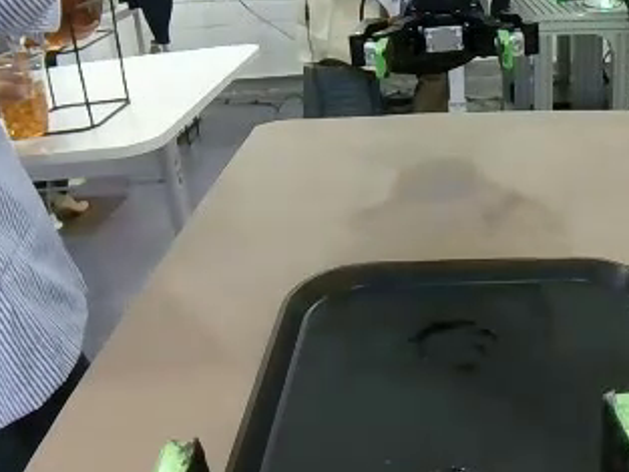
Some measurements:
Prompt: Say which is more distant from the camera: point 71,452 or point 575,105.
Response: Point 575,105.

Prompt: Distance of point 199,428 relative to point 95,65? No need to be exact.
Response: 105 centimeters.

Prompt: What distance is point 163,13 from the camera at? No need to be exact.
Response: 325 centimeters.

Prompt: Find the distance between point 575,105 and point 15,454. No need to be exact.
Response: 263 centimeters.

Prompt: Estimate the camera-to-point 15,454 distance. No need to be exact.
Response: 53 centimeters.

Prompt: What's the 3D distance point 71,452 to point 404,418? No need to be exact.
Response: 20 centimeters.

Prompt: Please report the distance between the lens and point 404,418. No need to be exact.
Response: 40 centimeters.

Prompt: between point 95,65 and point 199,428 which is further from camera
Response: Point 95,65.

